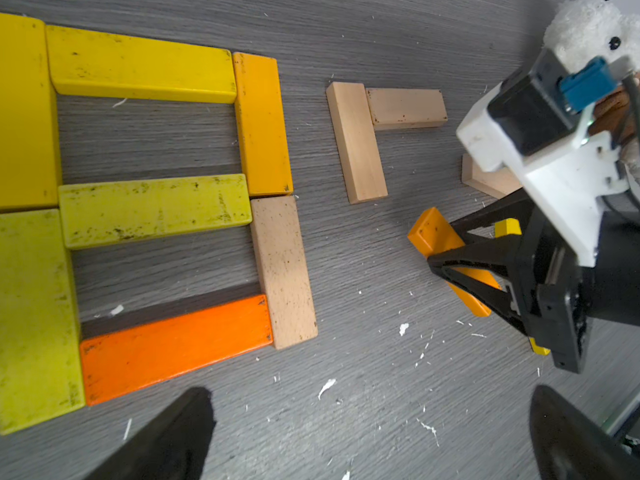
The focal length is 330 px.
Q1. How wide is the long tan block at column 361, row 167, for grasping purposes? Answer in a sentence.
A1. A gripper closing on the long tan block at column 361, row 167 needs an opening of about 3.2 cm.

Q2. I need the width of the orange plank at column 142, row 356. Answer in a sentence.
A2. The orange plank at column 142, row 356 is roughly 2.8 cm across.

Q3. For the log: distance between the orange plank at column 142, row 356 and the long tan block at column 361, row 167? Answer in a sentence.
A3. Measured point to point, the orange plank at column 142, row 356 and the long tan block at column 361, row 167 are 17.7 cm apart.

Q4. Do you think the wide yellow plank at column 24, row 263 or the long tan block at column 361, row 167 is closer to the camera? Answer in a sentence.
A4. Of the wide yellow plank at column 24, row 263 and the long tan block at column 361, row 167, the one in front from the camera's view is the wide yellow plank.

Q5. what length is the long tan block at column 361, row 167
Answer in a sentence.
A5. In real life, the long tan block at column 361, row 167 is about 9.0 cm long.

